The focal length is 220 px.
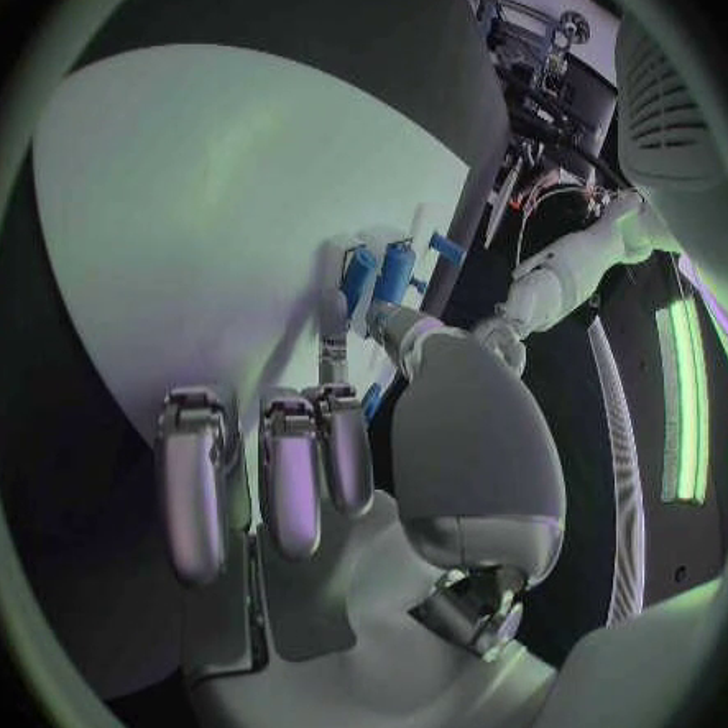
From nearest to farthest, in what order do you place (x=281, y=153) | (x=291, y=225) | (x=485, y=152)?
(x=281, y=153) → (x=291, y=225) → (x=485, y=152)

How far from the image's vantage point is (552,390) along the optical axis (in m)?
1.245

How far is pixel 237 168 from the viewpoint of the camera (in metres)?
0.059

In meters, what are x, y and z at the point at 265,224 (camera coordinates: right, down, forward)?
(-0.041, -0.047, 0.080)

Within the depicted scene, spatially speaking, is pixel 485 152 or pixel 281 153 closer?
pixel 281 153

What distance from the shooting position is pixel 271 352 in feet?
0.399

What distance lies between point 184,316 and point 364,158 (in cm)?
11.0

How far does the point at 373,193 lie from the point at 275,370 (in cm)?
11.0

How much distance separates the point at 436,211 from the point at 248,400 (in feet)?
0.801

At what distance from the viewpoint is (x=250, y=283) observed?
89 millimetres

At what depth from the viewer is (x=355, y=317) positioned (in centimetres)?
16.2

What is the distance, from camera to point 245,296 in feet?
0.293

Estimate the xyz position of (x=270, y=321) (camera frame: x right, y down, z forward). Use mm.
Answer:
(-49, -18, 110)

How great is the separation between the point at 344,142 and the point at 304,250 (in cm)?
4.9

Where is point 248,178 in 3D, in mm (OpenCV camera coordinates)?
(-43, -55, 64)

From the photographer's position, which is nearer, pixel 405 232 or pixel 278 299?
pixel 278 299

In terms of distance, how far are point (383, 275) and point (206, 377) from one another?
0.392ft

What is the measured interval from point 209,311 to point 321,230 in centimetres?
6.5

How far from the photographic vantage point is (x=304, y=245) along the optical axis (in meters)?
0.105

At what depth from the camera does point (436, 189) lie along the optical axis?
7.89 inches

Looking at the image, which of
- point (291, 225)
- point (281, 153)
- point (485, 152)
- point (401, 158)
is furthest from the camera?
point (485, 152)

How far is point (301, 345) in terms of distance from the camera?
144 mm

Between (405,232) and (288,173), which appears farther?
(405,232)
